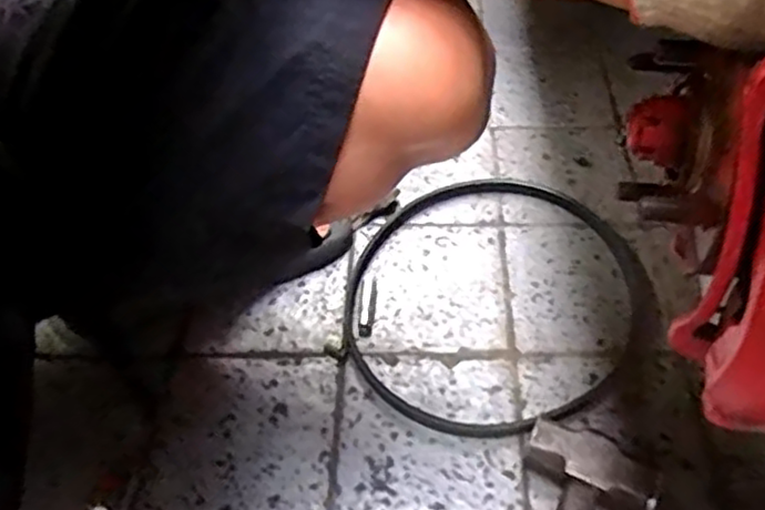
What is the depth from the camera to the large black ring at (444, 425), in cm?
69.0
